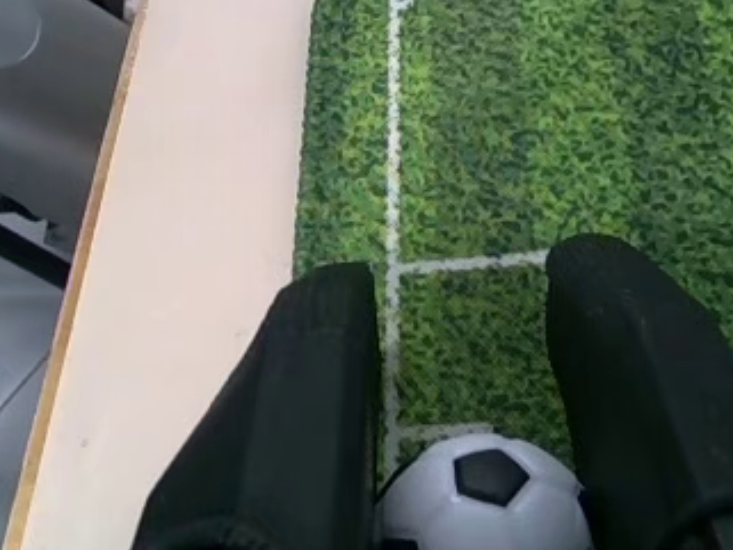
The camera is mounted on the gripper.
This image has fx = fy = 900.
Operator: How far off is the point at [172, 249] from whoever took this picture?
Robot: 12.1 centimetres.
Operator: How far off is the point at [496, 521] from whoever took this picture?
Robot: 7.7 centimetres.
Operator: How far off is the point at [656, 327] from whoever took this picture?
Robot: 7.4 centimetres.
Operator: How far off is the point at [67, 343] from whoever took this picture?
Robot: 11.9 centimetres.
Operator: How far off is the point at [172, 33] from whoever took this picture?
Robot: 14.0 centimetres.
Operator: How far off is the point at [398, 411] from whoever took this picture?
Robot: 10.4 centimetres.
